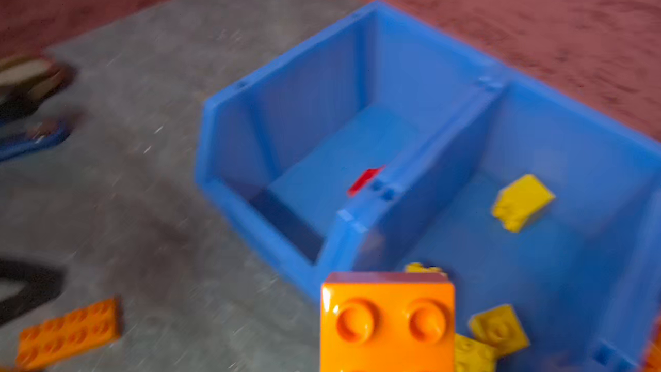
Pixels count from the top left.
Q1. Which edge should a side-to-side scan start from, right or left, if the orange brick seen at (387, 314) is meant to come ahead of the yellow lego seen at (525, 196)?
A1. Left.

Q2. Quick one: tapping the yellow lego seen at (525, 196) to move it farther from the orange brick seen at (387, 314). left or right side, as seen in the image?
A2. Left.

